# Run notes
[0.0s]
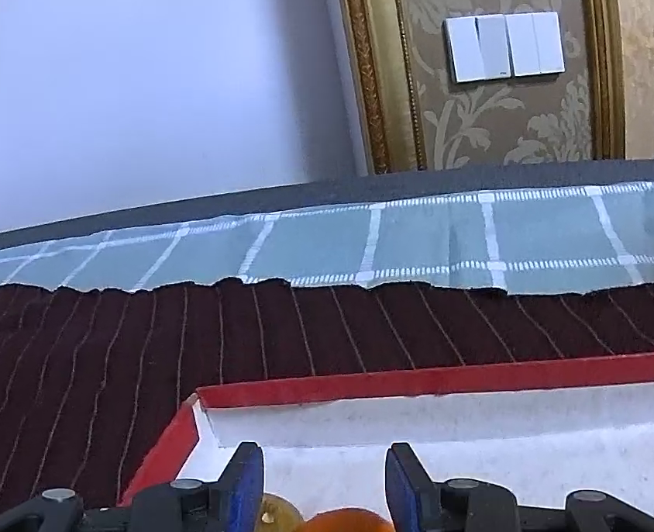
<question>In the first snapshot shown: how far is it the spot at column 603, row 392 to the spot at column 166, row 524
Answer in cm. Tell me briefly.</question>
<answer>Approximately 19.4 cm.</answer>
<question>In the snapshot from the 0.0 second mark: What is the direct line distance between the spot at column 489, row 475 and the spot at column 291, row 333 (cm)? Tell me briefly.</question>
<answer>~15.4 cm</answer>
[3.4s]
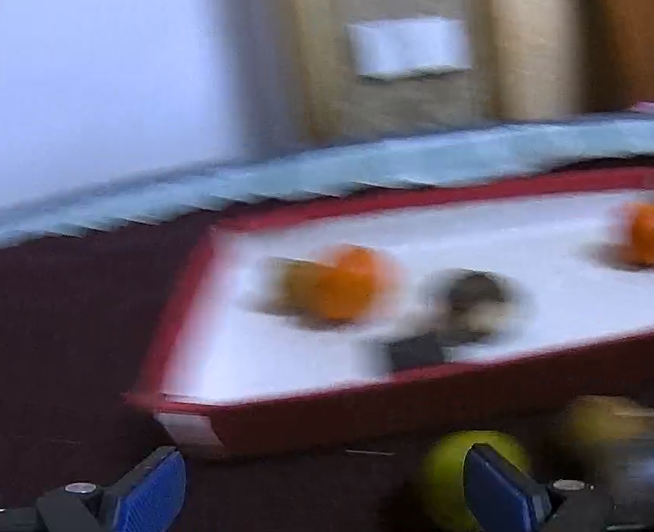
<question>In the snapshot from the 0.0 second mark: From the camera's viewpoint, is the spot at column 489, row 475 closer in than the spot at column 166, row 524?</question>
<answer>no</answer>
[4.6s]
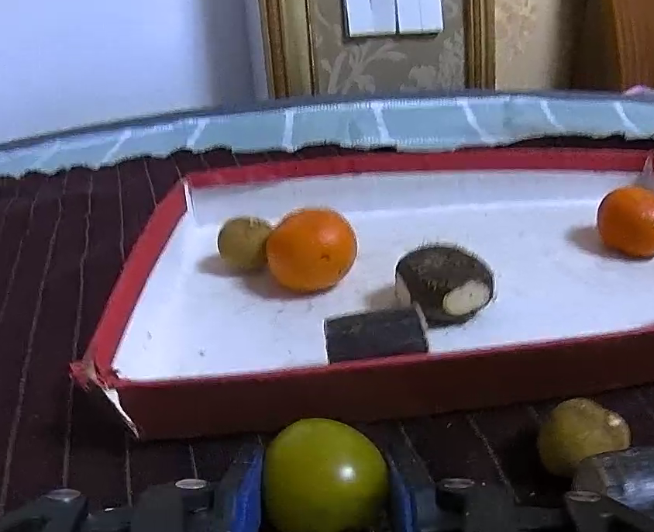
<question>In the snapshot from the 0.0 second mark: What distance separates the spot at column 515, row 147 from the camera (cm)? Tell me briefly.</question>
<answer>Estimated at 80.5 cm.</answer>
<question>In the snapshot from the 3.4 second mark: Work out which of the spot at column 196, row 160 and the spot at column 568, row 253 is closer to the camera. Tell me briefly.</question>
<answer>The spot at column 568, row 253.</answer>
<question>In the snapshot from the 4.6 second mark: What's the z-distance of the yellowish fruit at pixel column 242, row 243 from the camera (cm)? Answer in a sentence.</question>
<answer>It's roughly 28.9 cm from the lens.</answer>
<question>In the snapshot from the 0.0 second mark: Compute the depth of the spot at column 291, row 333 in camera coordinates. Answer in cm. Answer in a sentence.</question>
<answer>I'd say 33.5 cm.</answer>
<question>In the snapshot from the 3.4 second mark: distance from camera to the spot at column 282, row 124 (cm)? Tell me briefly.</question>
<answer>96.9 cm, roughly.</answer>
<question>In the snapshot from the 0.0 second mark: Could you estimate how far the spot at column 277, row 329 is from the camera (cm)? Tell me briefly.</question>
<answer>Looks like 34.2 cm.</answer>
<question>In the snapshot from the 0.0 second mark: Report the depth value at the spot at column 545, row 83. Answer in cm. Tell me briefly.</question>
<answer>Close to 77.0 cm.</answer>
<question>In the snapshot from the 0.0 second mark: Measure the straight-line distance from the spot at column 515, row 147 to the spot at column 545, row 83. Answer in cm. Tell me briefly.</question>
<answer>Roughly 10.7 cm.</answer>
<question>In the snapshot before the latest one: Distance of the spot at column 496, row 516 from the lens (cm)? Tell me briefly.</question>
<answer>Estimated at 10.8 cm.</answer>
